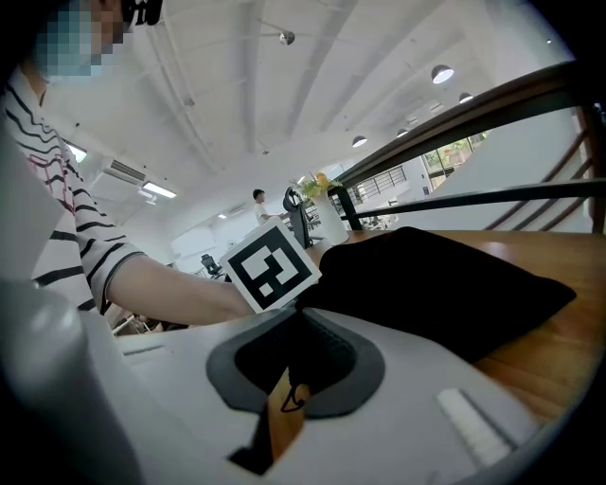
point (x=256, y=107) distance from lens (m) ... 2.66
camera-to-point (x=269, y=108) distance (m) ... 2.85
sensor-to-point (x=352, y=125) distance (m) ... 4.28
